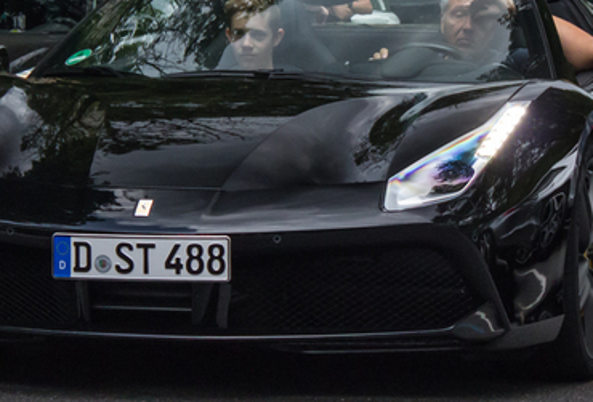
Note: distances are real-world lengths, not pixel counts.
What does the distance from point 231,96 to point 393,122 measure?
0.52 meters

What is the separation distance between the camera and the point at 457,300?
451 cm

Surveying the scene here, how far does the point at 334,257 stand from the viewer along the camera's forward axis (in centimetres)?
444

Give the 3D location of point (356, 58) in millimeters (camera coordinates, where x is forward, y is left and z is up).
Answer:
(5441, -188, 447)

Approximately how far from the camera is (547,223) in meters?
4.61

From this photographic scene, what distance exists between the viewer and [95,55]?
5565 millimetres

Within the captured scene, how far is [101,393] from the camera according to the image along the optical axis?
462 centimetres

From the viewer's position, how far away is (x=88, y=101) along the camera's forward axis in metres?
5.01

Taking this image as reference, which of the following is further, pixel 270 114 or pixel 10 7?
pixel 10 7

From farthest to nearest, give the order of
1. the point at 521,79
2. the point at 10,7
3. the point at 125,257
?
the point at 10,7, the point at 521,79, the point at 125,257

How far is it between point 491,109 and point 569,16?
168 centimetres

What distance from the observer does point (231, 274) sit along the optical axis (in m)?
4.43

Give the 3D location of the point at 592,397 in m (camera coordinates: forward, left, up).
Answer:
(4.76, -0.80, -0.53)

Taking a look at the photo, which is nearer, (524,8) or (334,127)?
(334,127)

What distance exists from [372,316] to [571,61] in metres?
1.88

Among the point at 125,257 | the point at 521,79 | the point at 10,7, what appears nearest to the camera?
the point at 125,257

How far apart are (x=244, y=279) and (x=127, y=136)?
576mm

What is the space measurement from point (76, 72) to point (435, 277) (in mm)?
1546

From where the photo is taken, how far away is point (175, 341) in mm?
4491

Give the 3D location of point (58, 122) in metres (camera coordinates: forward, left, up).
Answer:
(4.84, 0.67, 0.22)

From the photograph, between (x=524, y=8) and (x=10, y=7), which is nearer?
(x=524, y=8)

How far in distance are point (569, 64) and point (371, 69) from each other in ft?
2.24

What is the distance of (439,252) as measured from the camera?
175 inches
